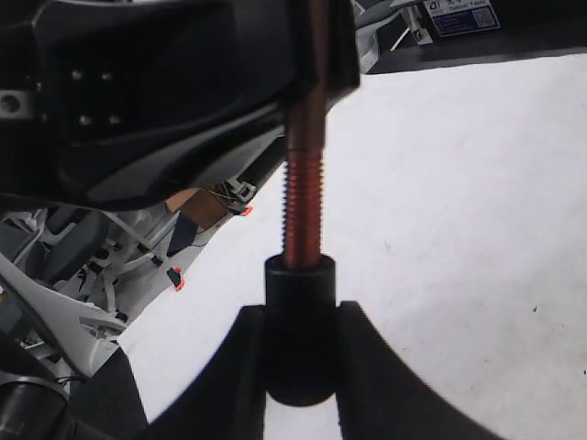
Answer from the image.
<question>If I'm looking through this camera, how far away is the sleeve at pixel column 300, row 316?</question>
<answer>The camera is 10.3cm from the sleeve at pixel column 300, row 316.</answer>
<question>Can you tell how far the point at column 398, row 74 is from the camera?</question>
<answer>It's 70.4cm away.</answer>
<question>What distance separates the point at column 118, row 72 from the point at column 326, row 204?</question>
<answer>They're about 47.9cm apart.</answer>
